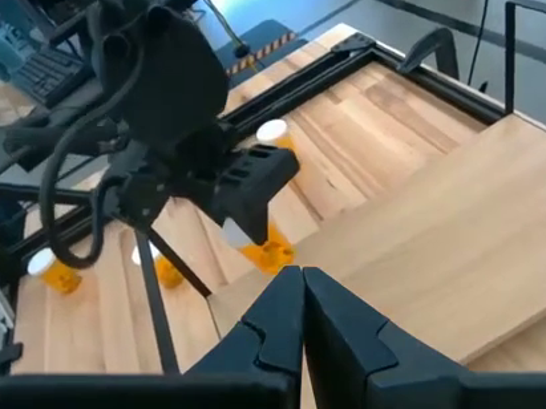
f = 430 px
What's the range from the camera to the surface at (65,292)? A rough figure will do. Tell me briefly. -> I'd estimate 26 inches.
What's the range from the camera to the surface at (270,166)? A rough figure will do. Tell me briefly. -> I'd estimate 11 inches.
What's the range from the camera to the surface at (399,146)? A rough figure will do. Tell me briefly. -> I'd estimate 23 inches.
